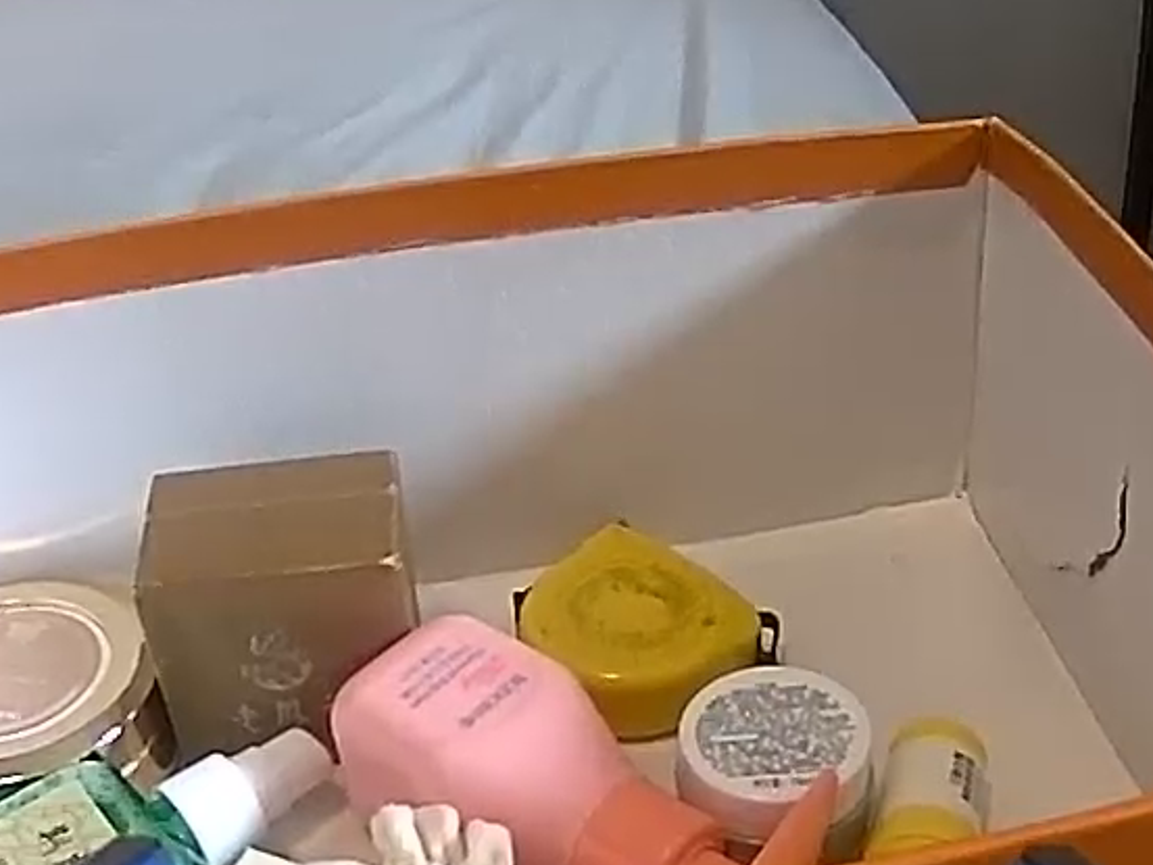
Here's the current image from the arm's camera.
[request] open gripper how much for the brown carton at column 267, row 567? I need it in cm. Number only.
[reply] 5.9
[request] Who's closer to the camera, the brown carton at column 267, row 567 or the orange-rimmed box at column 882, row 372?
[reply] brown carton
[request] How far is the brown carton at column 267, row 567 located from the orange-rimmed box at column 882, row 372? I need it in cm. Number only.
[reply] 16.5
